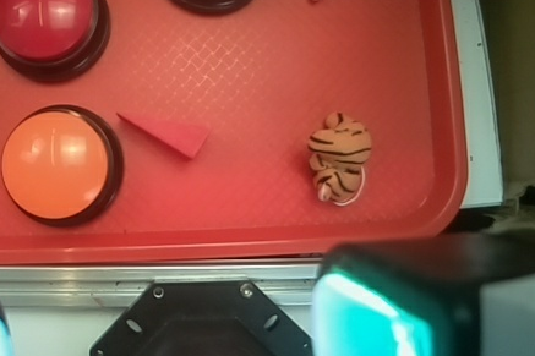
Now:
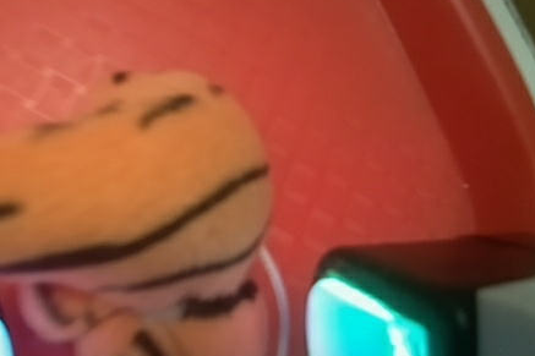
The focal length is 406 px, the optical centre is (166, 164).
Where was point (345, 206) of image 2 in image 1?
[391, 167]
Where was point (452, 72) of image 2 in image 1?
[444, 136]
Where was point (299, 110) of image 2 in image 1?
[387, 134]
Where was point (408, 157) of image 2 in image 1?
[419, 159]
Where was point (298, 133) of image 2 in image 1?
[383, 141]
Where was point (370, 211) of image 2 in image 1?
[399, 171]
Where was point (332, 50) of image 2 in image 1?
[406, 116]
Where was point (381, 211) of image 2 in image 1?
[402, 172]
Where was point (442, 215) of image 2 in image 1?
[424, 181]
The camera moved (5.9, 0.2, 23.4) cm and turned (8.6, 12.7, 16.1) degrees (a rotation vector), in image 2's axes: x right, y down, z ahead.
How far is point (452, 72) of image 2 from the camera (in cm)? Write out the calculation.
Same point in image 1: (444, 136)
Lens distortion: too large to triangulate
Estimated depth ≈ 9.9 cm
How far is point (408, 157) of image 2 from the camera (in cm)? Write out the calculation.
Same point in image 1: (419, 159)
Lens distortion: too large to triangulate
Estimated depth ≈ 10.2 cm
